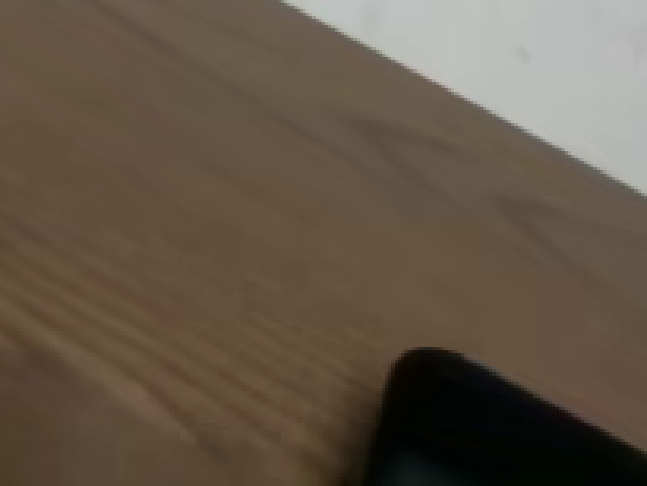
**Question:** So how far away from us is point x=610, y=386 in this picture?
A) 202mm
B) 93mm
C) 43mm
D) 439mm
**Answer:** D

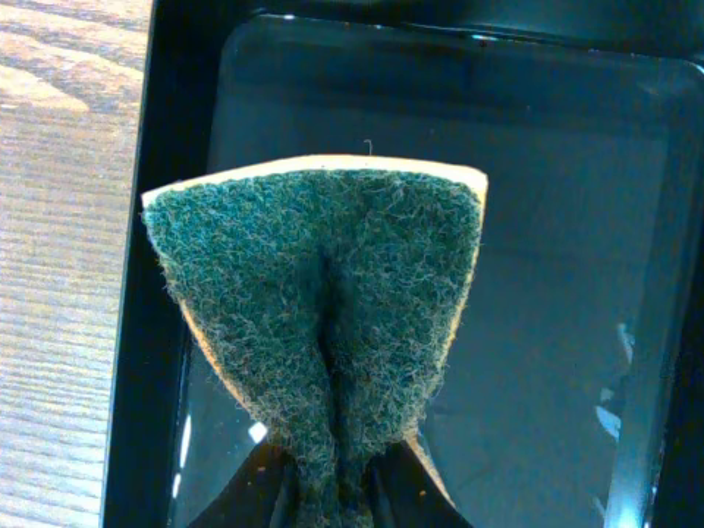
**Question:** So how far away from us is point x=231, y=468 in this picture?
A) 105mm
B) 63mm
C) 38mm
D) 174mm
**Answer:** D

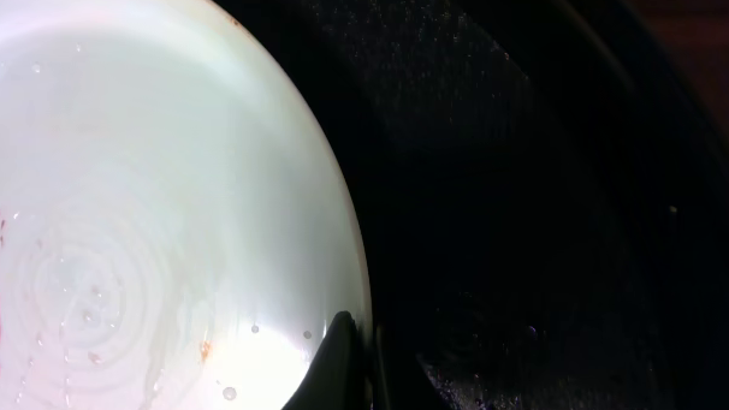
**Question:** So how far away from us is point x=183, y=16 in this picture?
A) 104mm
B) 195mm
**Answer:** A

